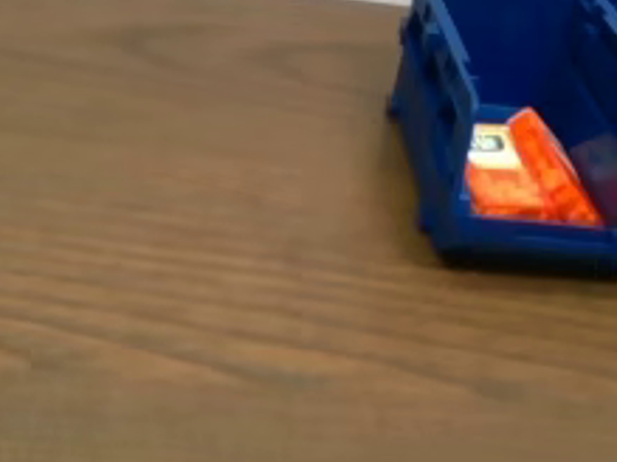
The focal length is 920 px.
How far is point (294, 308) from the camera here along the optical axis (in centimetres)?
36.6

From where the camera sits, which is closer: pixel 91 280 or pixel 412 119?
pixel 91 280

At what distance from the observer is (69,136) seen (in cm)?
43.2

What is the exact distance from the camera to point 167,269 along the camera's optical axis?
0.371m

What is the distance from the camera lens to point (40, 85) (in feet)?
1.515

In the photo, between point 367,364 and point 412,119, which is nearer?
point 367,364

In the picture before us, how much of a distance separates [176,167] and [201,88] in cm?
7.5

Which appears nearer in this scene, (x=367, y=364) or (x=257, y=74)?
(x=367, y=364)

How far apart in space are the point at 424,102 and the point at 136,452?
0.685 feet

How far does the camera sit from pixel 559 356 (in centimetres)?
37.0

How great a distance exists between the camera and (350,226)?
0.415m

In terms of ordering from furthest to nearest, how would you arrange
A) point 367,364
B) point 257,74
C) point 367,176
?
point 257,74
point 367,176
point 367,364

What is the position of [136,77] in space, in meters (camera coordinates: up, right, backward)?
(0.084, -0.093, -0.486)

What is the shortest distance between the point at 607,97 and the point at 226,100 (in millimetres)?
192

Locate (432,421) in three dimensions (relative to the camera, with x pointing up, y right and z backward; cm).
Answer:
(-6.6, 4.4, -33.3)

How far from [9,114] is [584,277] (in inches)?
11.03

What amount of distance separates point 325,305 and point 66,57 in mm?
222

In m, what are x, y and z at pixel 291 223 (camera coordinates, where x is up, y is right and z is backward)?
(0.004, -0.008, -0.409)

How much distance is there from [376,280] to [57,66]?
216mm

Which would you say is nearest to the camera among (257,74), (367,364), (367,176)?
(367,364)

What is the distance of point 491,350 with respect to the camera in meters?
0.366

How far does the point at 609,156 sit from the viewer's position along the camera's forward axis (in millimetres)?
422

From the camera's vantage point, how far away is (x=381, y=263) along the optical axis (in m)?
0.398
